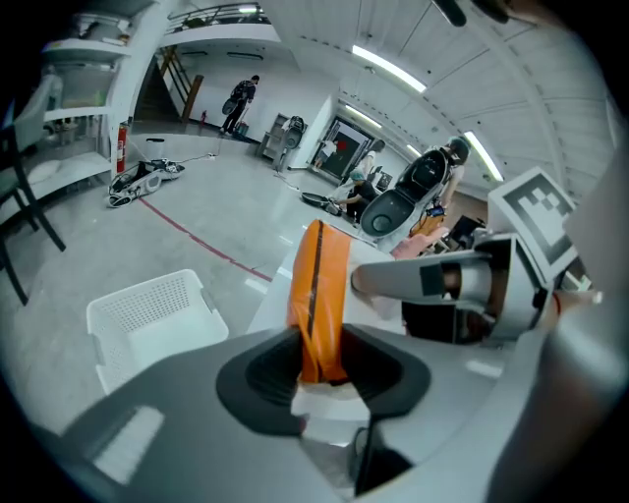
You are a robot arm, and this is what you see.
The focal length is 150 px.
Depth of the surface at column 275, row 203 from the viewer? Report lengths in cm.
Around 158.6 cm.
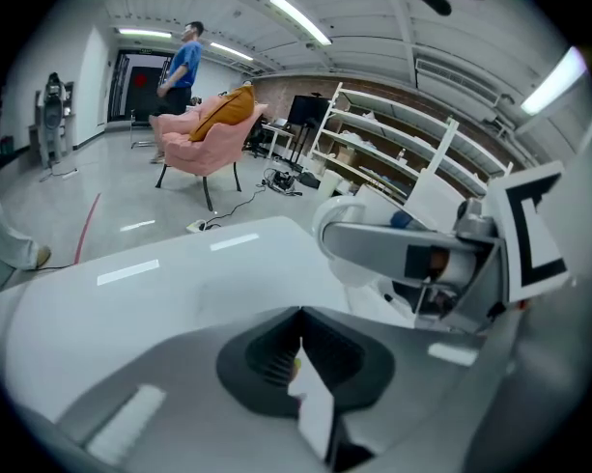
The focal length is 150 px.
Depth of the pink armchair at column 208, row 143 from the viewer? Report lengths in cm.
Around 72.2 cm.
